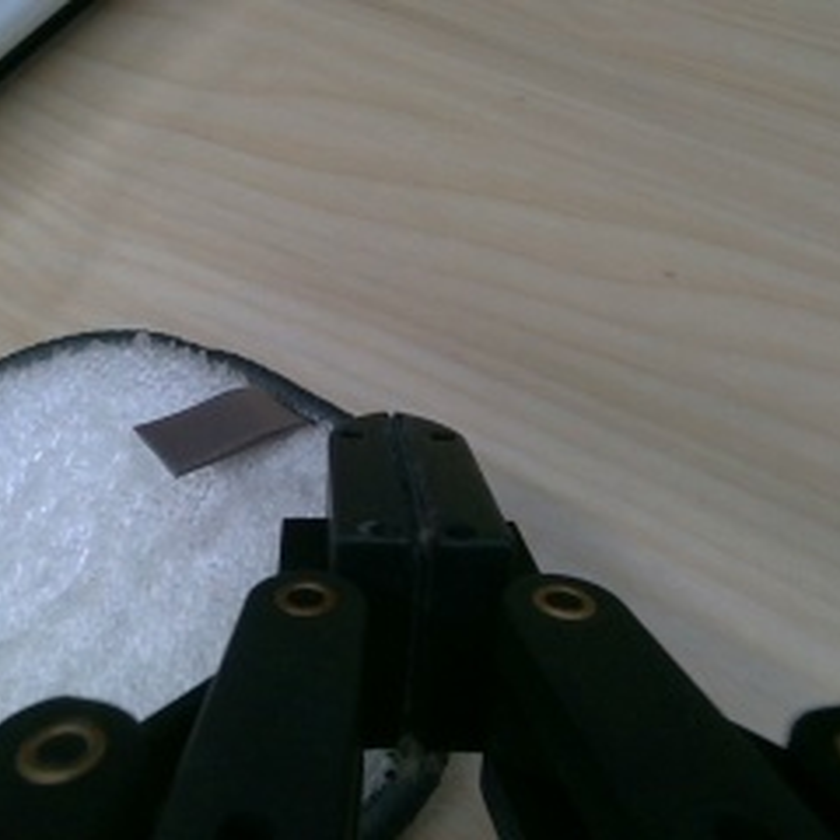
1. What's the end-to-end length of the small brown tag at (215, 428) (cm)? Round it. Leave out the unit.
2
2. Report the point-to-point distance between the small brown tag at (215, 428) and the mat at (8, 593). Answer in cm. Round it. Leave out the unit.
4
